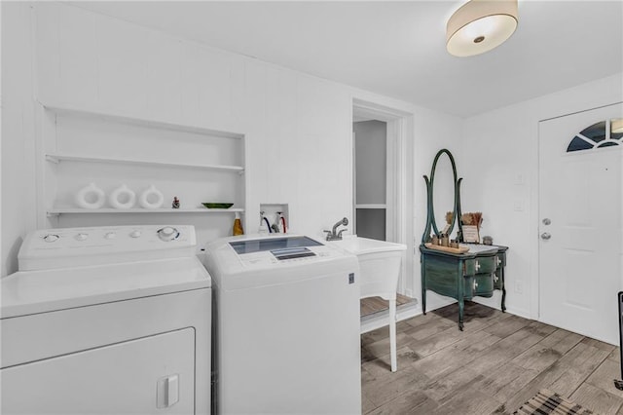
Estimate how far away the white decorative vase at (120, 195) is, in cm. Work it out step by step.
Edge pixels: (108, 197), (135, 197)
Physical span ≈ 15.6 cm
Span in pixels = 135 − 108 = 27 px
Focal length ≈ 260 px
Depth = focal length × physical span / span in pixels = 260 × 15.6 / 27 = 150.2 cm
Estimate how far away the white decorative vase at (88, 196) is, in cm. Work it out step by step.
Edge pixels: (74, 196), (105, 196)
Physical span ≈ 16.9 cm
Span in pixels = 105 − 74 = 31 px
Depth = focal length × physical span / span in pixels = 260 × 16.9 / 31 = 141.7 cm
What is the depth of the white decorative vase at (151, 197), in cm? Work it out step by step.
Edge pixels: (138, 198), (164, 198)
Physical span ≈ 15.4 cm
Span in pixels = 164 − 138 = 26 px
Depth = focal length × physical span / span in pixels = 260 × 15.4 / 26 = 154.0 cm
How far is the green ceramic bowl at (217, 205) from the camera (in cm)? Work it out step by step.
Edge pixels: (202, 204), (233, 205)
Physical span ≈ 20.7 cm
Span in pixels = √((233 − 202)² + (205 − 204)²) = 31 px
Depth = focal length × physical span / span in pixels = 260 × 20.7 / 31 = 173.6 cm
